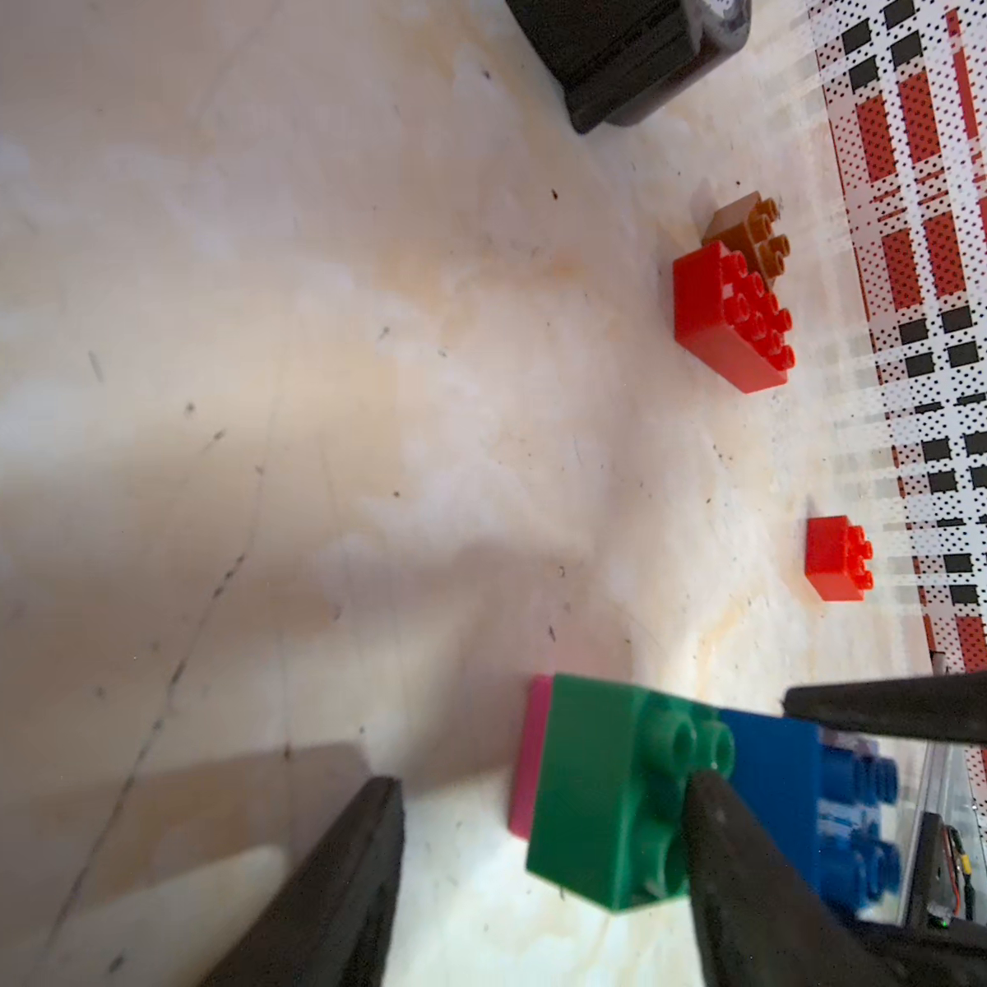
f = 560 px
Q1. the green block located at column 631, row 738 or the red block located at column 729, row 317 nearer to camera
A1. the green block

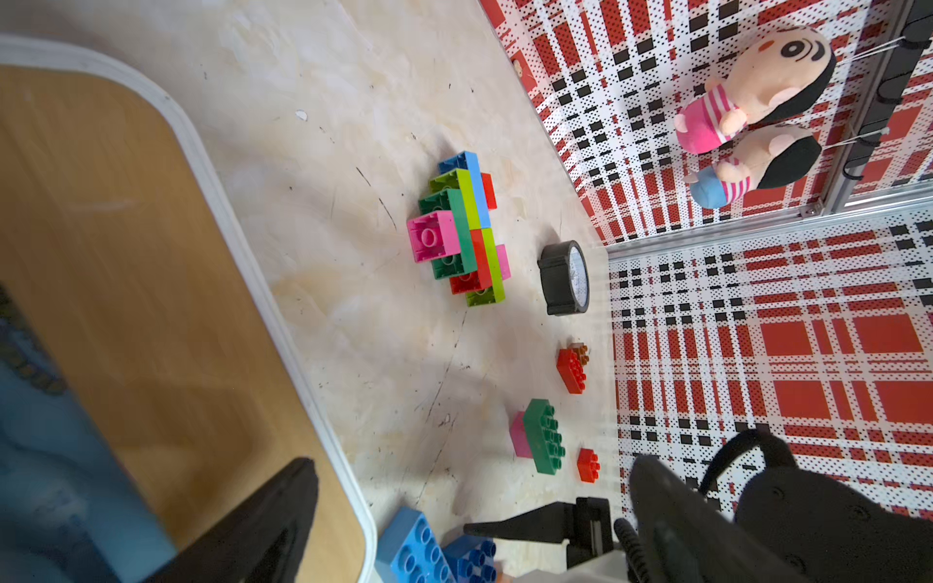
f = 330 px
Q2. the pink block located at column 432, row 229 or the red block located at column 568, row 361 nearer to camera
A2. the pink block

